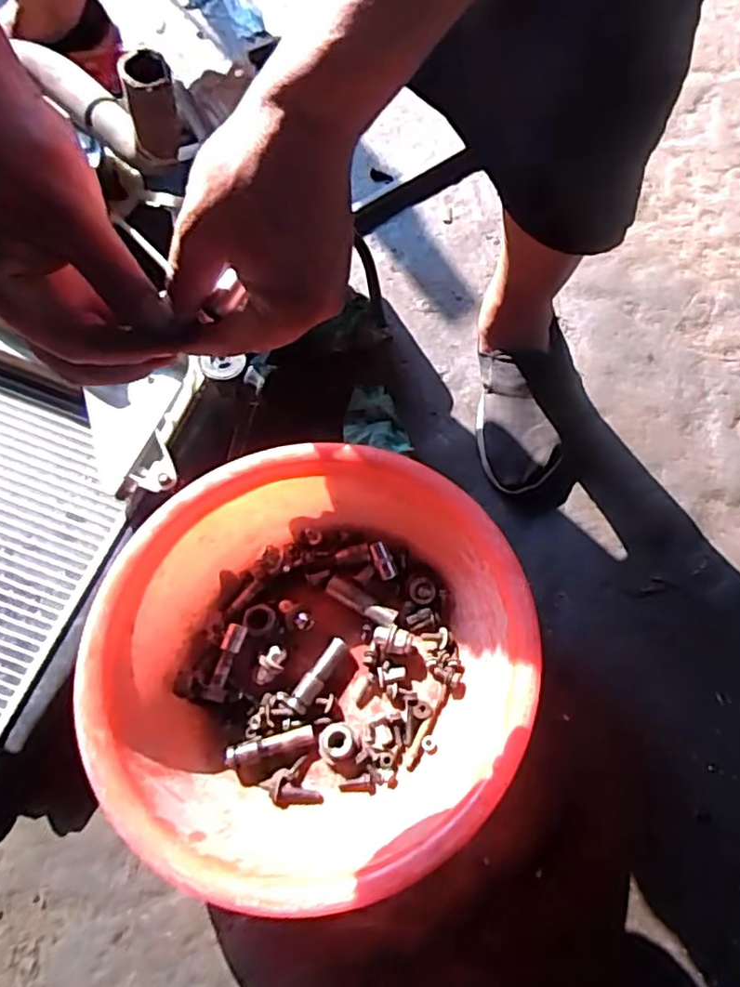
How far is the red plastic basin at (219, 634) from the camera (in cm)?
58.1
